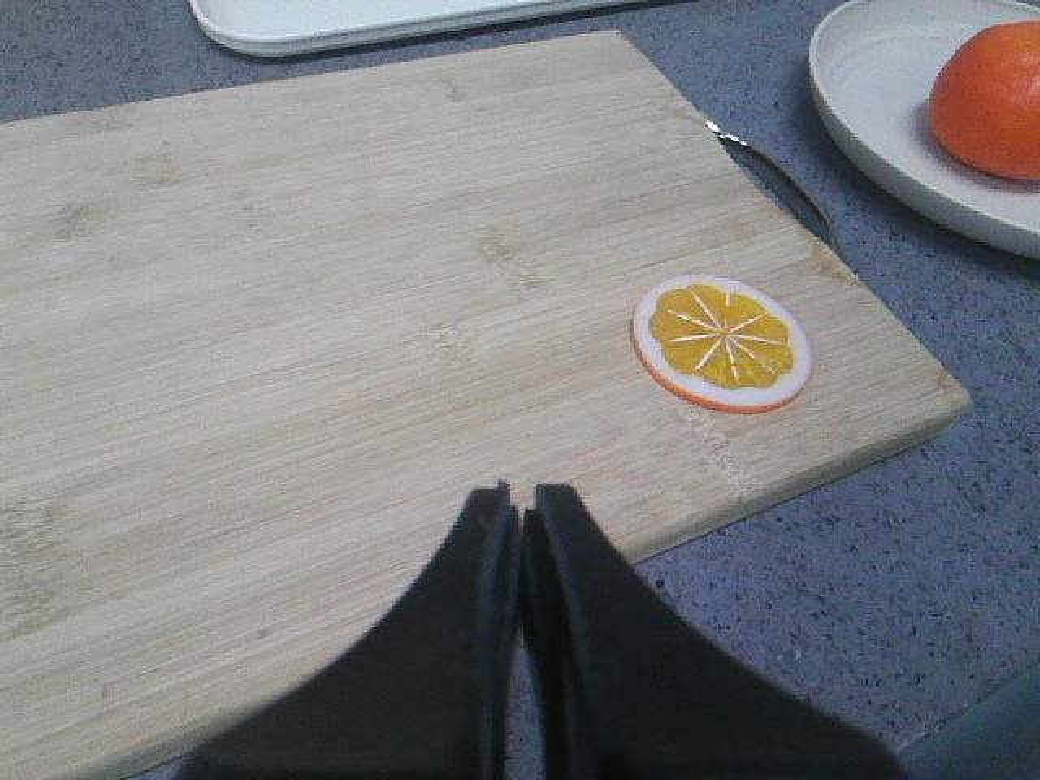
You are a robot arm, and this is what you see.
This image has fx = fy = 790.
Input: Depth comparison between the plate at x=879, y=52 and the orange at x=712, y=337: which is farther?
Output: The plate.
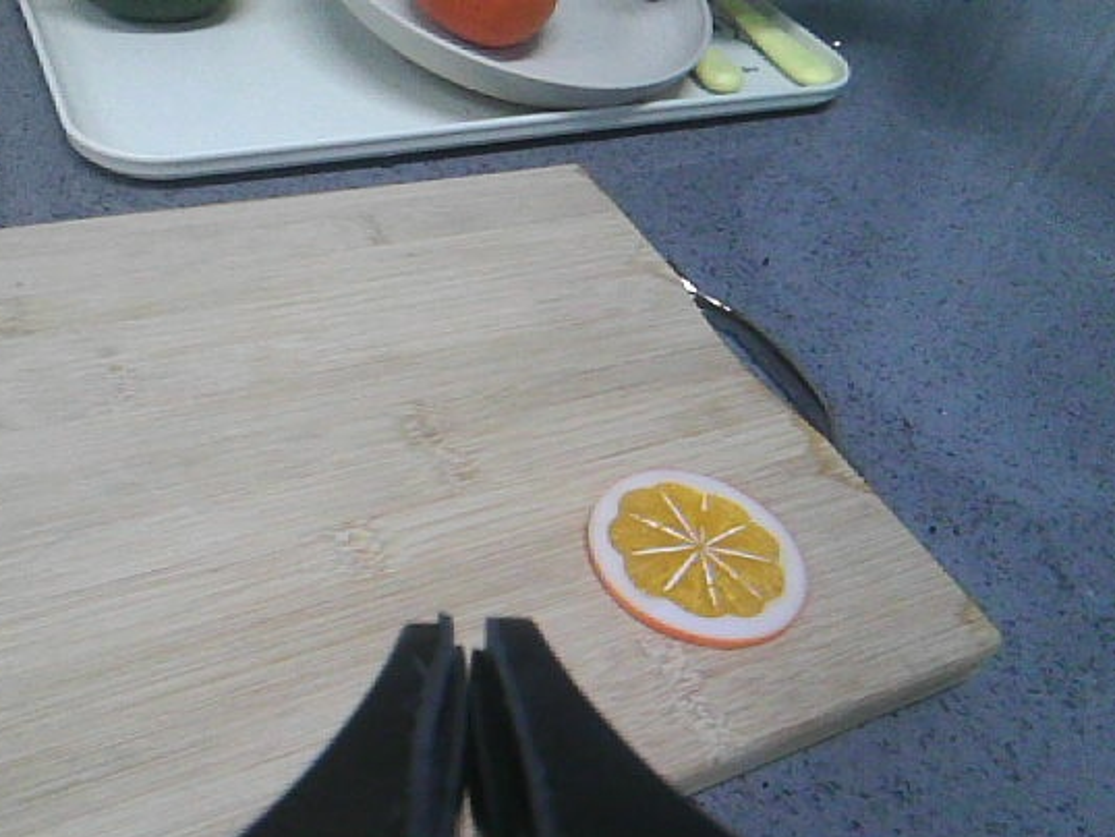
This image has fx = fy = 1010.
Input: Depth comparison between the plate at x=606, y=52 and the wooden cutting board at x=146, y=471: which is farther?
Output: The plate.
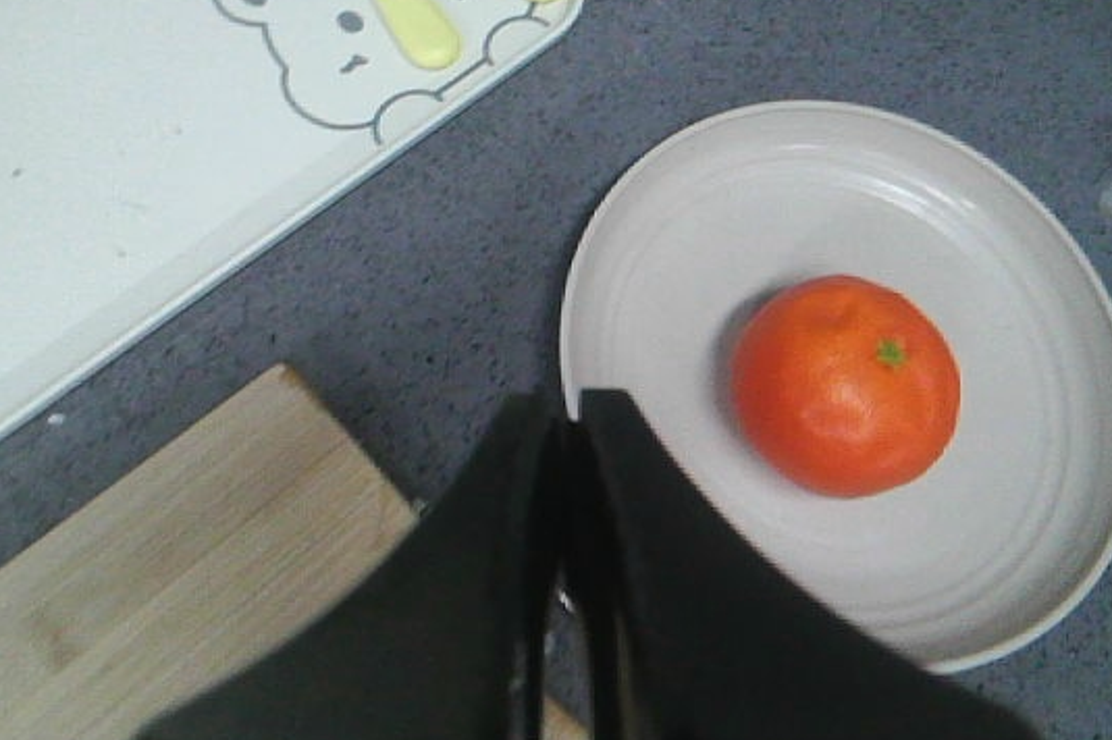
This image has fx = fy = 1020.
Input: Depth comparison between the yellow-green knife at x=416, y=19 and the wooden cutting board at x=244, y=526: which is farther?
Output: The yellow-green knife.
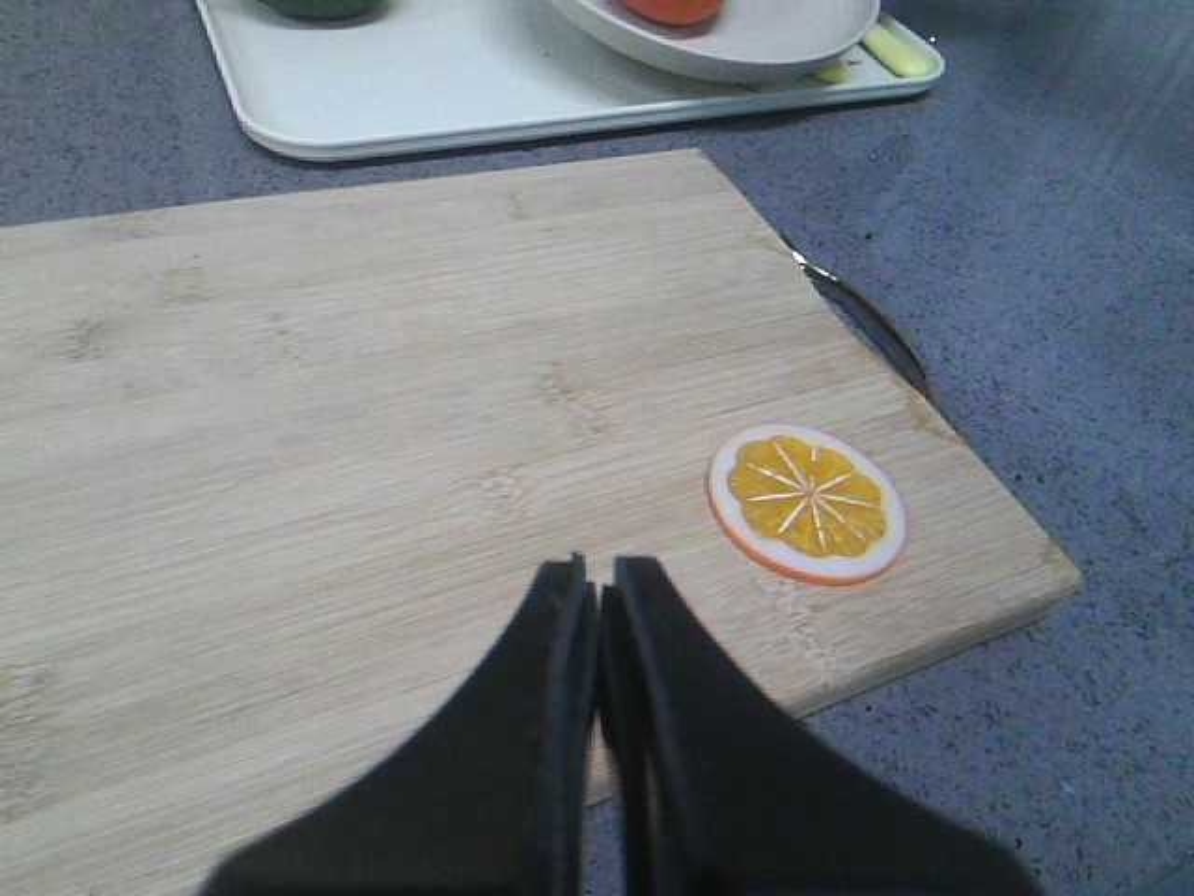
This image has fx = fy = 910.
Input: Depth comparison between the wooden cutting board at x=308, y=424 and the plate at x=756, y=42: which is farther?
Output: The plate.
